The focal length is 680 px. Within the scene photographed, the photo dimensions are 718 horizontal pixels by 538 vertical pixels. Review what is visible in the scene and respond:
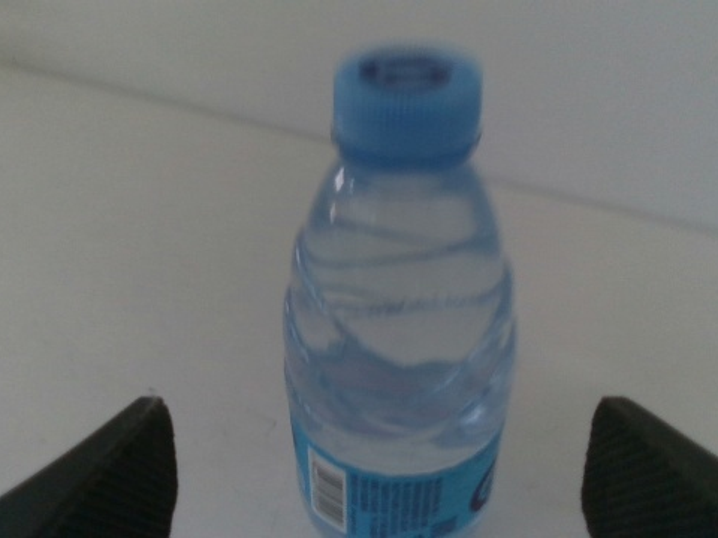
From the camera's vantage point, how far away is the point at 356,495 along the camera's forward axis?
7.40 inches

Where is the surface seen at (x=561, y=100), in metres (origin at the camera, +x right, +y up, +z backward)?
(0.106, 0.088, -0.360)

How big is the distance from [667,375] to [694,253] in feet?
0.30

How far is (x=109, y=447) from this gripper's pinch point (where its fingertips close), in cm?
4.6

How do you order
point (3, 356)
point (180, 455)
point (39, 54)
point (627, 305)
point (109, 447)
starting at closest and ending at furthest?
point (109, 447) → point (180, 455) → point (3, 356) → point (627, 305) → point (39, 54)

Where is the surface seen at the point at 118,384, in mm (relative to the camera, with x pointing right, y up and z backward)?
(-100, -48, -280)

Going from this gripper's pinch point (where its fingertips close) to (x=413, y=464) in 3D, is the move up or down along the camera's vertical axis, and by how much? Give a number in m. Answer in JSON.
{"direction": "down", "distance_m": 0.019}

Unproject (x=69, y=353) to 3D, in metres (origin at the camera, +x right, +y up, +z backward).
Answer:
(-0.126, -0.037, -0.294)

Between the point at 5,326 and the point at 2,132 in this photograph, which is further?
the point at 2,132

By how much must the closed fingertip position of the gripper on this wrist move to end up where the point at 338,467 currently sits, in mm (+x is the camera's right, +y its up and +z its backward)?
(-9, -22, -65)

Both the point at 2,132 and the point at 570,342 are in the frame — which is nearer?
the point at 570,342

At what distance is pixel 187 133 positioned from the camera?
453mm

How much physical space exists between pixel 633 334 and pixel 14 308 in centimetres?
28.4

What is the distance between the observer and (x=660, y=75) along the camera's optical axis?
330 mm

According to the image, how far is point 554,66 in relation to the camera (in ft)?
1.15

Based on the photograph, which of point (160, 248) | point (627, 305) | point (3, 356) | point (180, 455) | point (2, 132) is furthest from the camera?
point (2, 132)

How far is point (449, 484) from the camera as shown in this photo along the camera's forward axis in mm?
185

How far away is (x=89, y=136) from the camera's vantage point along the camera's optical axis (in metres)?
0.44

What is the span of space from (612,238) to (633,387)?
0.10 m

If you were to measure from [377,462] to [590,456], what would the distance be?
71mm

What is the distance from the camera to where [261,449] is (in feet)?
0.83

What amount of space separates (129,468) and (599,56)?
314 mm

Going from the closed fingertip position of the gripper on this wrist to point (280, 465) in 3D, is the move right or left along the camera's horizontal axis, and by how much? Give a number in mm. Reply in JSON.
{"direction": "left", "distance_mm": 33}

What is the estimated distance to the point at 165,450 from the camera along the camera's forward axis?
0.367ft

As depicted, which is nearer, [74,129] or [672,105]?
[672,105]

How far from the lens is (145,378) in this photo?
0.28 m

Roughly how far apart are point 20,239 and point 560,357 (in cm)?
27.9
